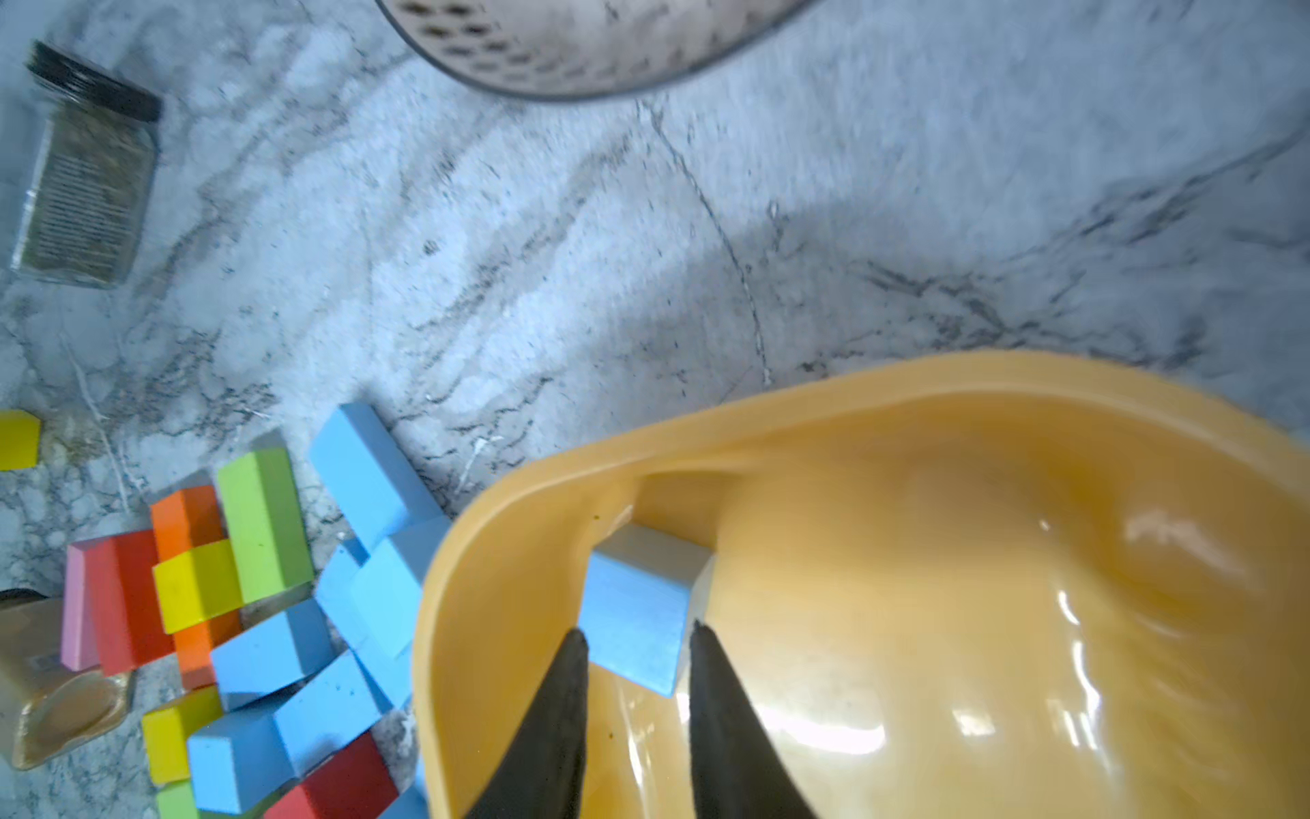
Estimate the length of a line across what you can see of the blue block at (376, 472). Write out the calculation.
True span ~ 3.2 cm
Edge pixels: (336, 500), (403, 455)
Apparent span = sqrt((403 - 336)**2 + (500 - 455)**2) = 81 px
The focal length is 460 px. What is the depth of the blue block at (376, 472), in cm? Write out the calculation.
Distance from the camera = focal length * true span / apparent span = 460 * 3.2 / 81 = 18.2 cm
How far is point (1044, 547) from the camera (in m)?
0.11
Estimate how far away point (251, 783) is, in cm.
19.4
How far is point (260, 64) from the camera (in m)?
0.23
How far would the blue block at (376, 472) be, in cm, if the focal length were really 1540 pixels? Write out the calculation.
Distance from the camera = focal length * true span / apparent span = 1540 * 3.2 / 81 = 60.8 cm
